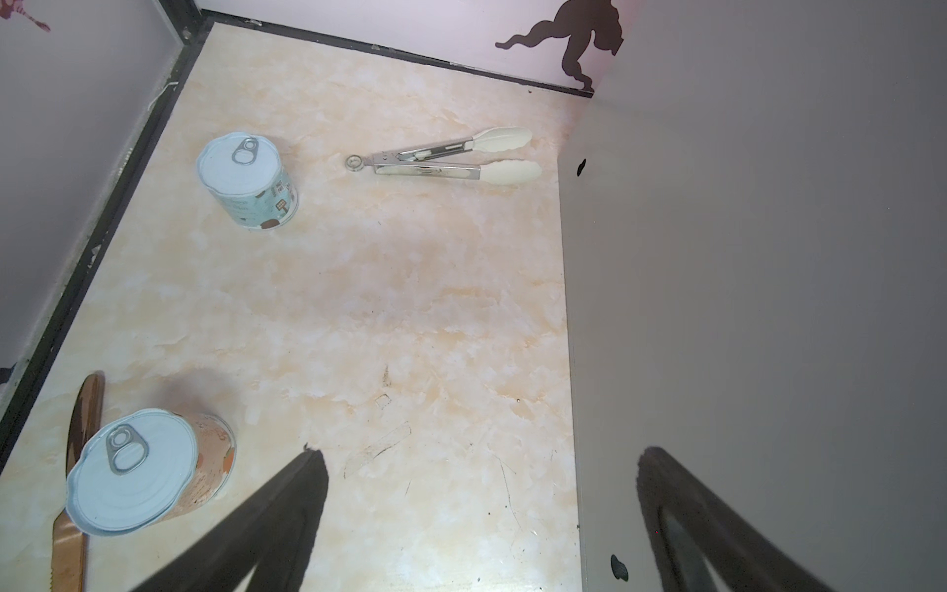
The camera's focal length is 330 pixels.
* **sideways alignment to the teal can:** left 9.2 in
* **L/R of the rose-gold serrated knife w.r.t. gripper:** left
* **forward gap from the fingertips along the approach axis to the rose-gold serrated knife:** 5.7 in
